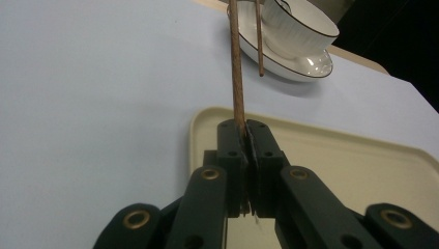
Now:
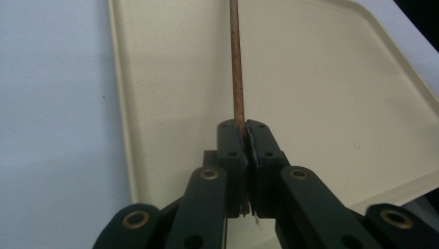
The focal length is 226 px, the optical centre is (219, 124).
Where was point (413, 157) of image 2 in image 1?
out of view
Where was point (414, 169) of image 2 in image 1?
out of view
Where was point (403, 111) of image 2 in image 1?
out of view
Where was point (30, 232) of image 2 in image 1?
out of view
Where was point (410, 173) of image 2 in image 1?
out of view
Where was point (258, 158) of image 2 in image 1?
on the gripper
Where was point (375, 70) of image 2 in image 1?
out of view
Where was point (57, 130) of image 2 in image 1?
out of view
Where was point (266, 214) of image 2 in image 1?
on the gripper
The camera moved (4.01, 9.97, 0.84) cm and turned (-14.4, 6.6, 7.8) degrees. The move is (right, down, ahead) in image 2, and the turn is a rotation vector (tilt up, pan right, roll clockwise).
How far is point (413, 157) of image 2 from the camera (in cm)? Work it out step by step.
In image 1: out of view, so can't triangulate
Estimated depth ≈ 23.0 cm
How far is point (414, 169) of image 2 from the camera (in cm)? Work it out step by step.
In image 1: out of view, so can't triangulate
Estimated depth ≈ 22.0 cm
